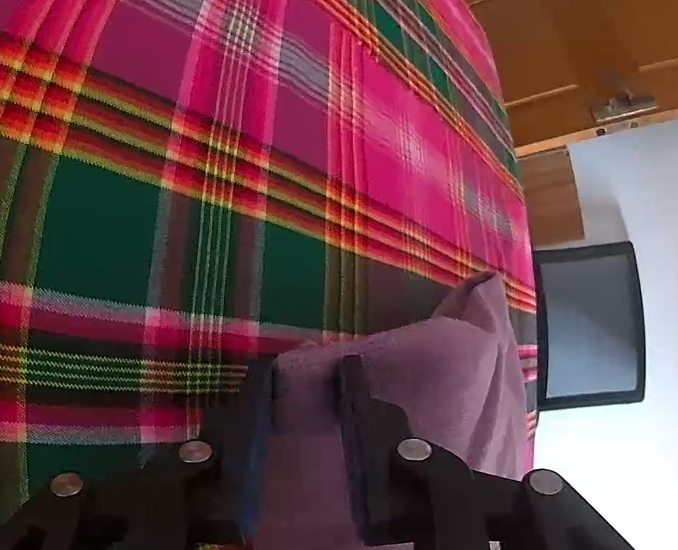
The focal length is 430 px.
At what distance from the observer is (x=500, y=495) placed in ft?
0.242

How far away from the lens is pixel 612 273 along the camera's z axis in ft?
3.217

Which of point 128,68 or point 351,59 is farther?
point 351,59

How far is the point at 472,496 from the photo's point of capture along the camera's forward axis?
6.9cm

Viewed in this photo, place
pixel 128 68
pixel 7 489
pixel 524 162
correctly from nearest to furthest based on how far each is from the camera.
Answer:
pixel 7 489, pixel 128 68, pixel 524 162

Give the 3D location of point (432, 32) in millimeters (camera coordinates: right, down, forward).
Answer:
(93, -228, 350)

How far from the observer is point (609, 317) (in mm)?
967

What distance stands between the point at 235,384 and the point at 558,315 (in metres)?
1.115

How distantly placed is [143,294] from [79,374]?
30 mm

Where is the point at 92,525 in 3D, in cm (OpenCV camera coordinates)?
(-4.5, 4.8, 6.0)

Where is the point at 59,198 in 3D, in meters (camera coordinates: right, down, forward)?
(-0.073, -0.020, 0.093)

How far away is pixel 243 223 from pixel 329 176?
0.057m

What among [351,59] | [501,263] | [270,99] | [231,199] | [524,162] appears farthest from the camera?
[524,162]

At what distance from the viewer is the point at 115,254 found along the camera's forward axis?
106 mm

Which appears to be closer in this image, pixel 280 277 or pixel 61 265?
pixel 61 265

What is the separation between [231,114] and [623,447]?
1.245m

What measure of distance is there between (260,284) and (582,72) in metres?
1.161

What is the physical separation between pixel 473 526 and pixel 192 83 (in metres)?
0.150

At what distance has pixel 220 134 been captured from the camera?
0.460ft

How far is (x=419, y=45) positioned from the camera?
31.3 centimetres

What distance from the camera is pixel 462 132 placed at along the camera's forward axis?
347 mm

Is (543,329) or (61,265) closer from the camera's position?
(61,265)

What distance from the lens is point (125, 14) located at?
0.110m
